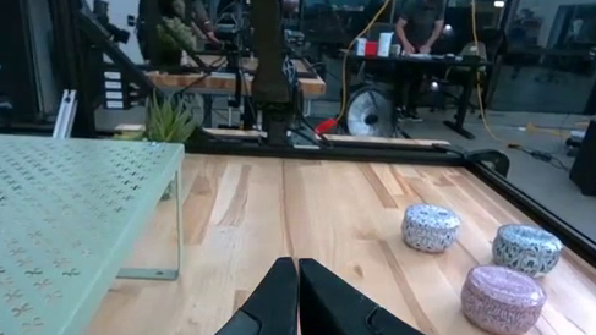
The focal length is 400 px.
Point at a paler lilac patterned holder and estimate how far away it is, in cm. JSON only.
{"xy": [503, 295], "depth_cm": 33.0}
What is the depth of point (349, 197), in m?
0.60
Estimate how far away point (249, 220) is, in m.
0.52
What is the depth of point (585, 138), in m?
2.98
